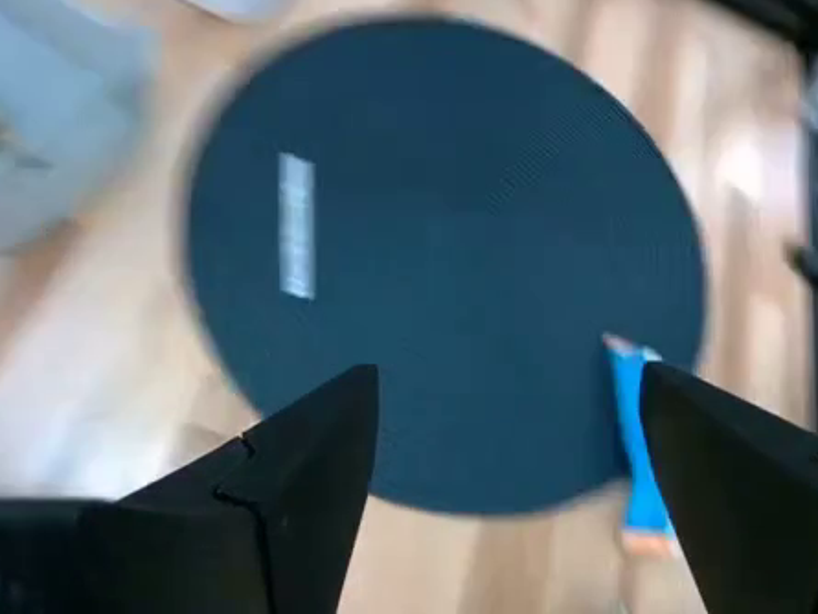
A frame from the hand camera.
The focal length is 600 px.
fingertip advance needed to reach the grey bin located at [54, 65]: 29.5 cm.
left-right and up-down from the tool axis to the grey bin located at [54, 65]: Left: 26.4 cm, up: 6.1 cm.
